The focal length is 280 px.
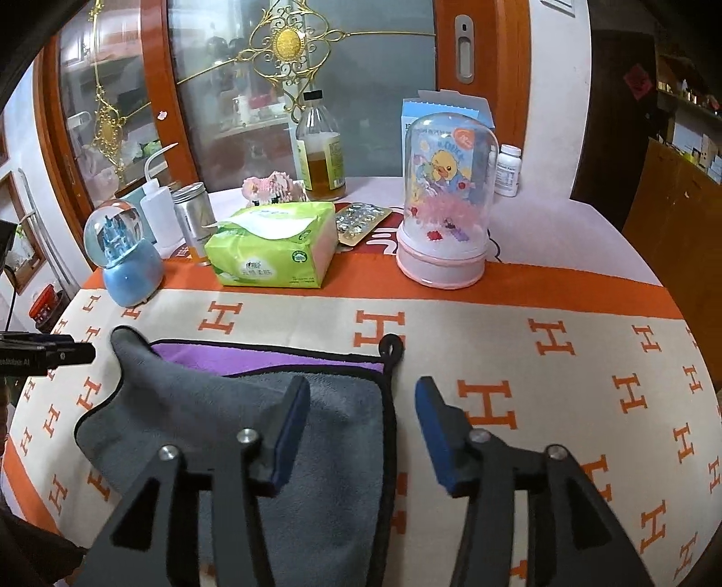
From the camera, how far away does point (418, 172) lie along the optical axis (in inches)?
8.98

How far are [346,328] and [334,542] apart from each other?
0.593 ft

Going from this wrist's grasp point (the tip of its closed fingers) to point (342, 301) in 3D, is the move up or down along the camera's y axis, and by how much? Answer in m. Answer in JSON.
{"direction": "up", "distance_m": 0.045}

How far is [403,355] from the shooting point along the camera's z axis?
0.23 m

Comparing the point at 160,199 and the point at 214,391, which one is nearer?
the point at 214,391

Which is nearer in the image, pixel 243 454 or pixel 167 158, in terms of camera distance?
pixel 243 454

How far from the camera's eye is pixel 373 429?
169 millimetres

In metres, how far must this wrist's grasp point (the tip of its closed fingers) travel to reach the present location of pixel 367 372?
0.07

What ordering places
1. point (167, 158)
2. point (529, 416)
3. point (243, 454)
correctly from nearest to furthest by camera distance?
point (243, 454)
point (529, 416)
point (167, 158)

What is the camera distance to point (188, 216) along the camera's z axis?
0.982 ft

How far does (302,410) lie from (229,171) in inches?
28.25

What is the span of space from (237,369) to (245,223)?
153mm

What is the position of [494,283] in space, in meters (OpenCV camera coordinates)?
(0.151, -0.031, 0.287)

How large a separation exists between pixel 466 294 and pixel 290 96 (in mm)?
542

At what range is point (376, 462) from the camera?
0.15 metres

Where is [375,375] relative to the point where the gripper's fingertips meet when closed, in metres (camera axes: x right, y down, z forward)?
(0.009, 0.011, 0.069)

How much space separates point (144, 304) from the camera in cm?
30.3

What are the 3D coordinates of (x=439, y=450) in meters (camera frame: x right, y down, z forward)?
(0.026, 0.046, 0.081)

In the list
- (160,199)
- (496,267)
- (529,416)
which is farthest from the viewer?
(160,199)

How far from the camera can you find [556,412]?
0.581 ft

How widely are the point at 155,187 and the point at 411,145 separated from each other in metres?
0.43

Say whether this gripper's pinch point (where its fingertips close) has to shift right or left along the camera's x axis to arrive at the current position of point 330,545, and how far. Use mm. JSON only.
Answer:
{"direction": "left", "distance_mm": 20}

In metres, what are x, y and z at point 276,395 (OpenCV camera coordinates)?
(-0.059, 0.059, 0.179)

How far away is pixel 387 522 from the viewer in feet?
0.41

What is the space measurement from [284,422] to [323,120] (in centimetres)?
44.5

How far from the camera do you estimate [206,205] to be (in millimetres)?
308
